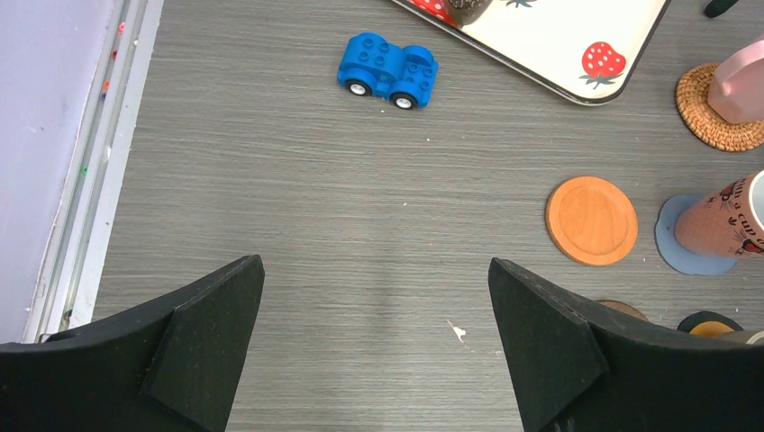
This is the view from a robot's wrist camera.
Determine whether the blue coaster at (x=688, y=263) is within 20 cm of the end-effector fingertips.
no

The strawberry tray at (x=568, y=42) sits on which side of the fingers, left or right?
right

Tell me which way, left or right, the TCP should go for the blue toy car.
right

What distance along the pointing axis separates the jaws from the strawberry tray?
about 34.5 cm

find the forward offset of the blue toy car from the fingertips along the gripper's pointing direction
about 26.3 cm

